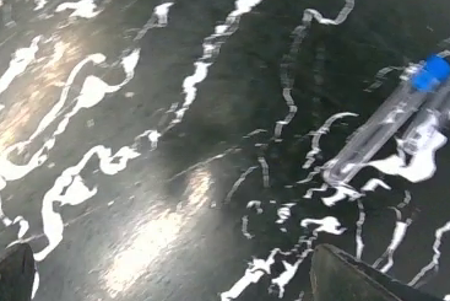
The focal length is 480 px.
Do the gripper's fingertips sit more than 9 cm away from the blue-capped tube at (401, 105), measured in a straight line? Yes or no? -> yes
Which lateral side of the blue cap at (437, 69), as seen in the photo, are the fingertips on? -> left
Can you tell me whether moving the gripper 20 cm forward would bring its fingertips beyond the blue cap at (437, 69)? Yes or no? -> yes
